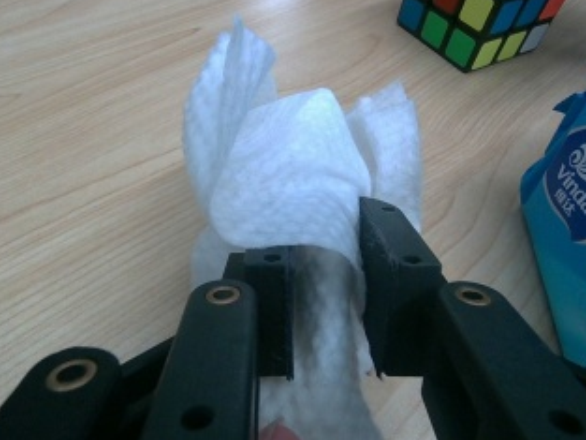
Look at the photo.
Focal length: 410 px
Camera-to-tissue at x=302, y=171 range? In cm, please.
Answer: 10cm
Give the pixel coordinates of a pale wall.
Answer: not visible
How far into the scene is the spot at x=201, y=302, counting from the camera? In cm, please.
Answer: 7cm
